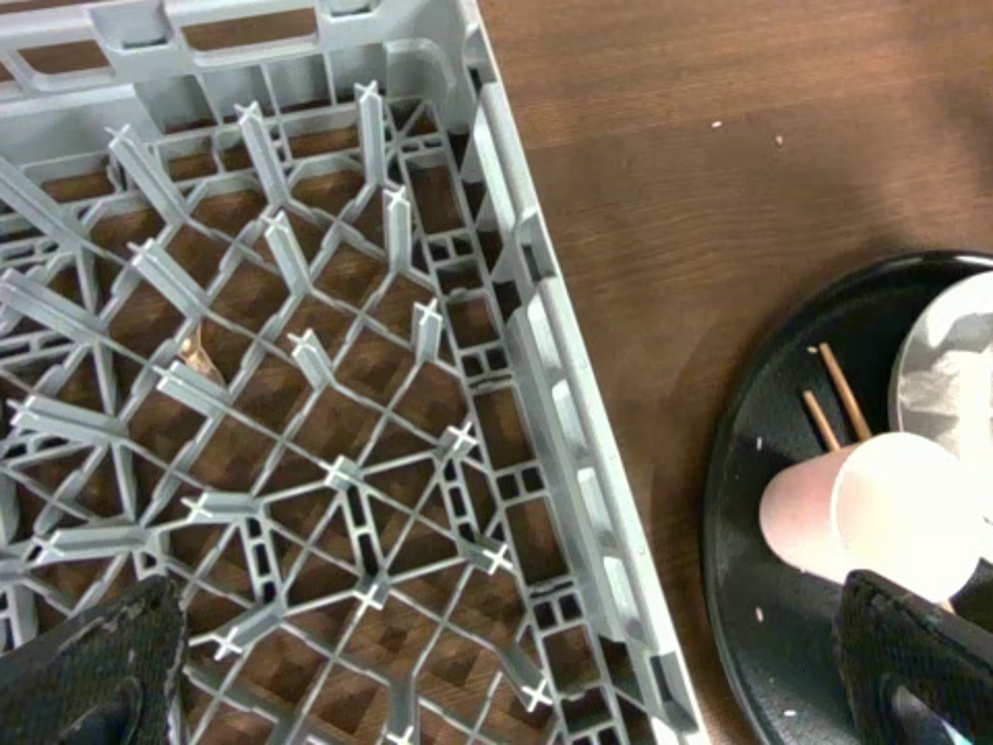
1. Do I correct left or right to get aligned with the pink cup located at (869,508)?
Right
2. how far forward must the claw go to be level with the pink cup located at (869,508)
17.3 cm
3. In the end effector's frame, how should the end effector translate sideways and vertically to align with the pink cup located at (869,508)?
Right 16.1 cm; down 11.5 cm
